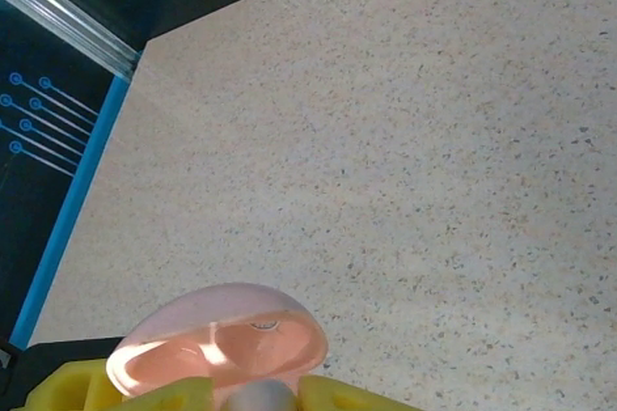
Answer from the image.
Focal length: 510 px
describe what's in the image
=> Yellow gripper fingers are at a small pink case with its lid open, on a speckled light surface with a black and blue item at the left.
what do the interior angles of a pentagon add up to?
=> They add up to 540 degrees.
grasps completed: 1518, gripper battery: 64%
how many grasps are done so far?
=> 1518 grasps
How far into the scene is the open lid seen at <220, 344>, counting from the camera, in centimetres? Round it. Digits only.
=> 11
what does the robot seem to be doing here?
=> Handling a small open pink case
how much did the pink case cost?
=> Can't tell from the photo
